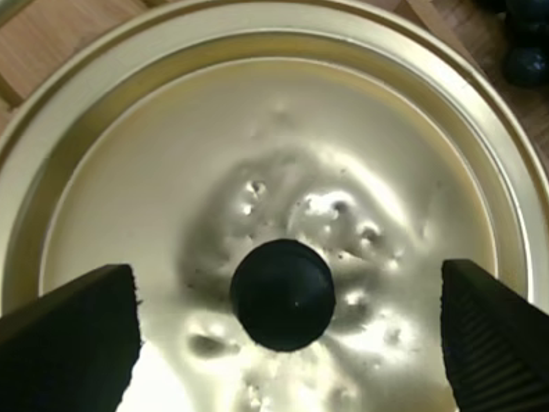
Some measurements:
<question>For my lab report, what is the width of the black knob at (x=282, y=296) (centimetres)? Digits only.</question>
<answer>2.6</answer>
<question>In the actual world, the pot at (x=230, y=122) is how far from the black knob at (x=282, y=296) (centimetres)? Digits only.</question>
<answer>5.2</answer>
